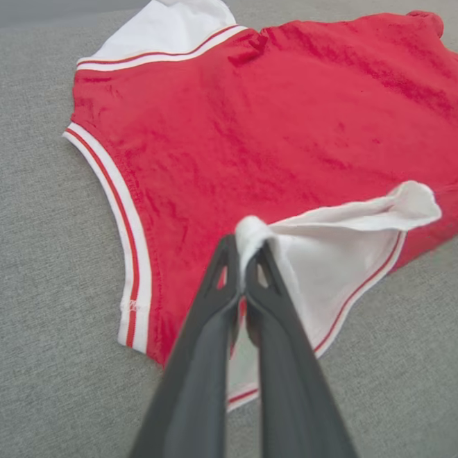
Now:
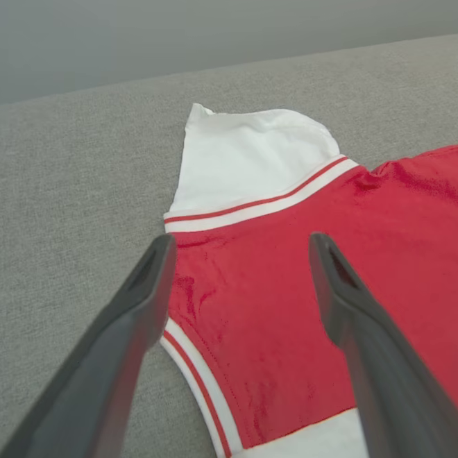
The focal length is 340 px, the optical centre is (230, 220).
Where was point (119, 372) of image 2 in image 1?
on the gripper
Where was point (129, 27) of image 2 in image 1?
out of view
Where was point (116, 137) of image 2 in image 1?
[75, 47]
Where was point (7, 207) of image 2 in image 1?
out of view
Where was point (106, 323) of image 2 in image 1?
on the gripper
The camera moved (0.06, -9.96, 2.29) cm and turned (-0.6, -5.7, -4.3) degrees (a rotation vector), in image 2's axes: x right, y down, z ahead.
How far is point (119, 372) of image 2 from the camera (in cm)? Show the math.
Match in image 1: it moves with the camera, so can't triangulate
Depth ≈ 6.6 cm
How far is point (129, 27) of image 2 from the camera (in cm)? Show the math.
Match in image 1: out of view, so can't triangulate
Depth ≈ 50.8 cm
